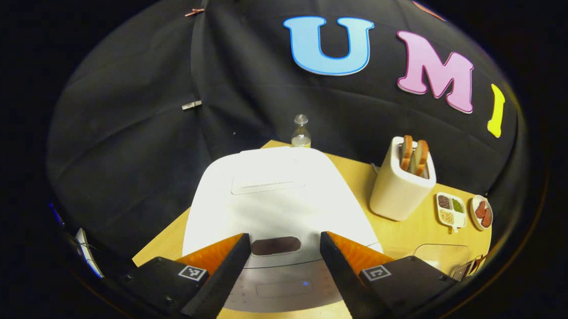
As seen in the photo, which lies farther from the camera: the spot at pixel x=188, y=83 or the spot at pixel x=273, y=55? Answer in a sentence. From the camera's viewpoint, the farther of the spot at pixel x=188, y=83 and the spot at pixel x=273, y=55 is the spot at pixel x=188, y=83.
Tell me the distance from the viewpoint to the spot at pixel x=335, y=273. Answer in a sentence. The depth of the spot at pixel x=335, y=273 is 8.7 centimeters.
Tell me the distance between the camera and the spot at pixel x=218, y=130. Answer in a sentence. The spot at pixel x=218, y=130 sits 78.6 centimeters from the camera.
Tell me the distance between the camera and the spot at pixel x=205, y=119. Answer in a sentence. In camera coordinates, the spot at pixel x=205, y=119 has a depth of 75.0 centimeters.
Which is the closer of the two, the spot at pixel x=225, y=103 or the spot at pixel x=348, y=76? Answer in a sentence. Of the two, the spot at pixel x=225, y=103 and the spot at pixel x=348, y=76, the one nearest the camera is the spot at pixel x=348, y=76.
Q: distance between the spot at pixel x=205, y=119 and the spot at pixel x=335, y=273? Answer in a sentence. The real-world distance between the spot at pixel x=205, y=119 and the spot at pixel x=335, y=273 is approximately 87.0 centimeters.
